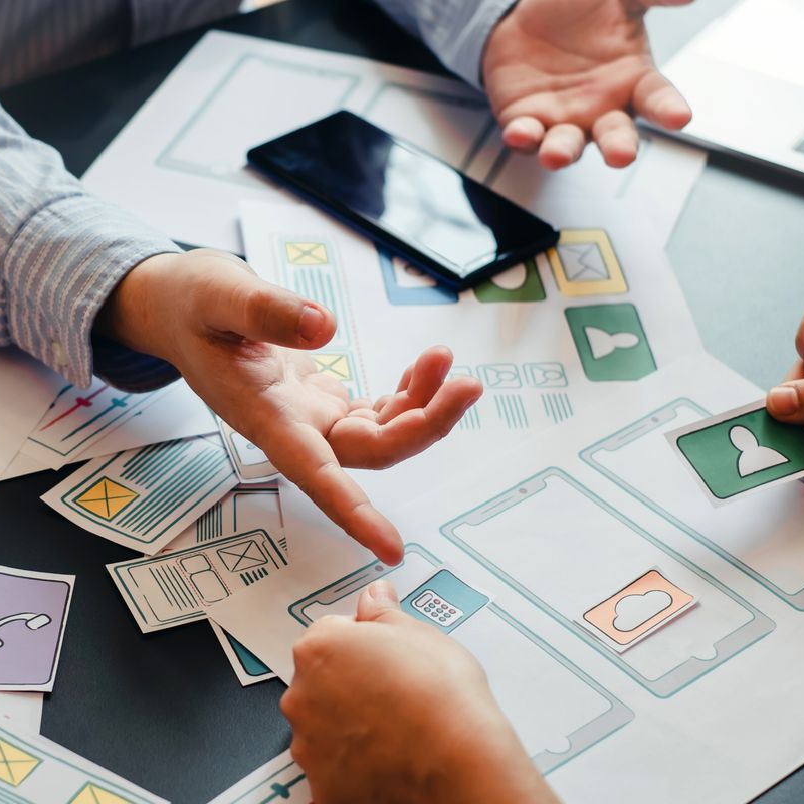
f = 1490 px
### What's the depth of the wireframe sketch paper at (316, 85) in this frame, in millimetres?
757 mm

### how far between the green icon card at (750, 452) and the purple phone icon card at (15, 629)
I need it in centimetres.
27.4 cm

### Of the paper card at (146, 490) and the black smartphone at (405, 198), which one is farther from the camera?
the black smartphone

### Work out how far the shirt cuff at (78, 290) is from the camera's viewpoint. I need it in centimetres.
58.8 cm

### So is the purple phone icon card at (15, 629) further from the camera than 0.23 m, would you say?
yep

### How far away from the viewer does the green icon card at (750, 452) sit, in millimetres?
552 mm

